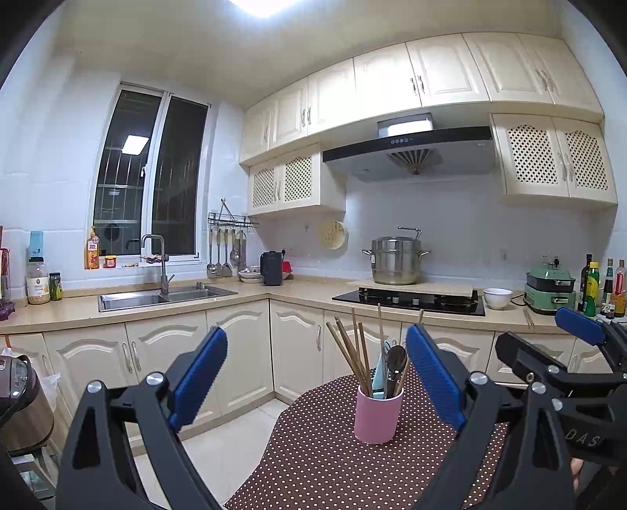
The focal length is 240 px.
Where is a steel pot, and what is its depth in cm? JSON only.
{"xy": [395, 257], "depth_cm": 107.3}
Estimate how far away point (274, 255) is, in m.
1.50
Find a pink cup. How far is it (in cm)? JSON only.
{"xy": [375, 417], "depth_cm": 30.3}
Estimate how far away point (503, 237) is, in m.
0.99
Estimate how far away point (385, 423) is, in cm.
30.2
